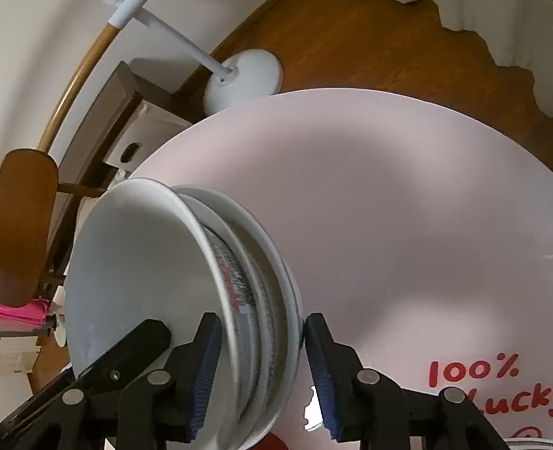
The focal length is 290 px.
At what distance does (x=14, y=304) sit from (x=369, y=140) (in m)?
0.958

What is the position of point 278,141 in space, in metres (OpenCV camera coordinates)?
(0.002, -0.053, 0.186)

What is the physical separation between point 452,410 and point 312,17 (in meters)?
1.440

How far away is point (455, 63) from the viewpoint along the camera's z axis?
761 mm

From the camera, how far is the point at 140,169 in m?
0.264

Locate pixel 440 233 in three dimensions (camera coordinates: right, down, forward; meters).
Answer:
(0.082, 0.003, 0.131)

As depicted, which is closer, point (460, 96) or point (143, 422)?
point (143, 422)

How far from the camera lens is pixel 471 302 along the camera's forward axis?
0.119 m

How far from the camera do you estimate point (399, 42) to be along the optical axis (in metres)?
0.877

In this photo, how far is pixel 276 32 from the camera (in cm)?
118.8

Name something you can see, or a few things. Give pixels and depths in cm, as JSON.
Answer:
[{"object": "wooden chair", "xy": [21, 228], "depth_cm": 58.9}, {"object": "brown wooden floor", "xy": [362, 51], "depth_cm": 95.5}]

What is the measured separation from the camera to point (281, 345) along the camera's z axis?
0.105 m

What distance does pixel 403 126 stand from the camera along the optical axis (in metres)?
0.147

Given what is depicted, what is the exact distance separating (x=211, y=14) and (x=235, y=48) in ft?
0.756

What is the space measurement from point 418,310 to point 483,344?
0.041 m

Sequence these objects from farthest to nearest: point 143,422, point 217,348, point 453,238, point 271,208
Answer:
point 271,208 > point 453,238 > point 217,348 > point 143,422

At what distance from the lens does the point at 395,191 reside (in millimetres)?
146

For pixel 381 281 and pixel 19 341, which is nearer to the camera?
pixel 381 281
